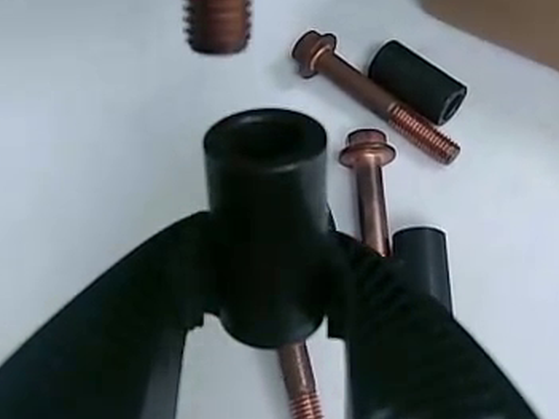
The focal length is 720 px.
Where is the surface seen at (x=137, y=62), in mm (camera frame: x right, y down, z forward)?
(-60, -62, 302)

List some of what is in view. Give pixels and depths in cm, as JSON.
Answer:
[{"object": "black sleeve", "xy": [266, 214], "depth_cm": 11.4}]

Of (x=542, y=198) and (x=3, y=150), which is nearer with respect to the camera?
(x=542, y=198)

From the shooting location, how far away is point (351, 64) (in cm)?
27.8

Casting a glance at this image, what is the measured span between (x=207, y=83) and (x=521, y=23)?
12.5 cm

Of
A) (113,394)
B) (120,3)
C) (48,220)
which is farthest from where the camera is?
(120,3)

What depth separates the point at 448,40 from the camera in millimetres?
284

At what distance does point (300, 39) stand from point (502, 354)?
5.39 inches

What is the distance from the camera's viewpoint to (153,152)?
0.931 feet

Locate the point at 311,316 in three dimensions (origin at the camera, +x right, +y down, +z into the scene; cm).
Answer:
(0.6, 1.9, 13.1)

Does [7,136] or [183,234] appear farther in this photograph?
[7,136]

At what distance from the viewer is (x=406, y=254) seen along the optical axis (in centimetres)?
24.1

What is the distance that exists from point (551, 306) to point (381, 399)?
6.58 inches

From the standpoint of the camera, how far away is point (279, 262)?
121 millimetres

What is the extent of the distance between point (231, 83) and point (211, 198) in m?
0.177

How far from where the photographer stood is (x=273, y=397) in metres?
0.242

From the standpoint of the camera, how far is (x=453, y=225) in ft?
0.835

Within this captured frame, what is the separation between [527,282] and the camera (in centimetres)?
24.4
